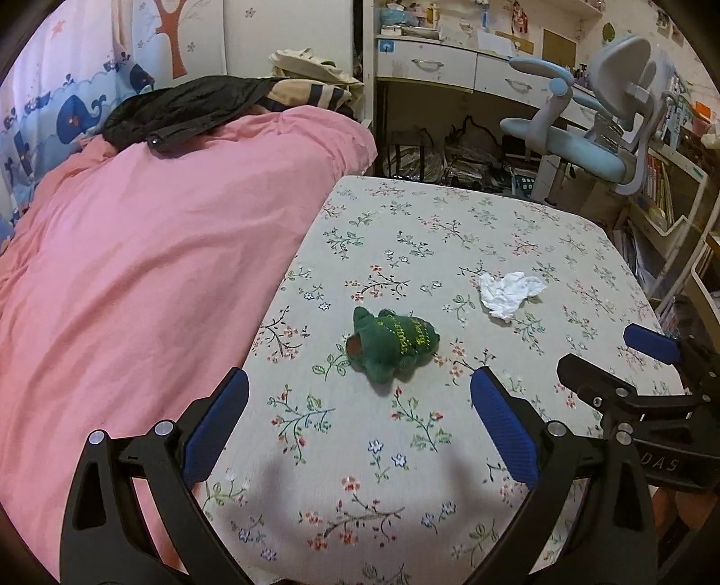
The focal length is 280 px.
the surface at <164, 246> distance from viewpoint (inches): 8
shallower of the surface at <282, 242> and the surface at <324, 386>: surface at <324, 386>
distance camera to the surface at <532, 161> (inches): 49
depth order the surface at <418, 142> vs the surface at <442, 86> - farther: surface at <418, 142>
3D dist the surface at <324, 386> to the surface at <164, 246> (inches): 7
